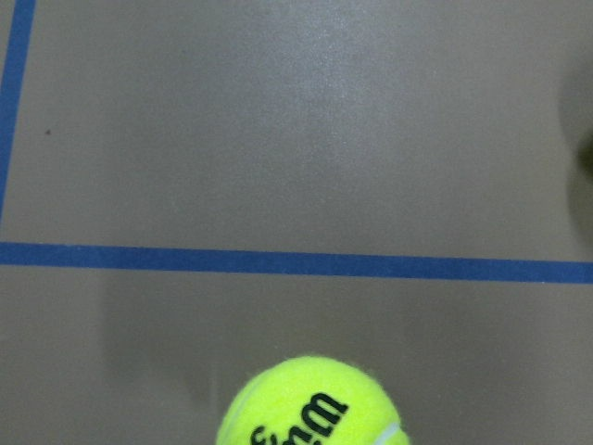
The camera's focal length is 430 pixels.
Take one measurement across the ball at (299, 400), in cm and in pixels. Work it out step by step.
Real size ≈ 5.4 cm
Edges: (233, 400), (390, 400)
Size in the image = 390 - 233 = 157 px
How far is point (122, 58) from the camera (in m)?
0.206
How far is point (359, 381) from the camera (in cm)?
14.0
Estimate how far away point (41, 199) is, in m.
0.195
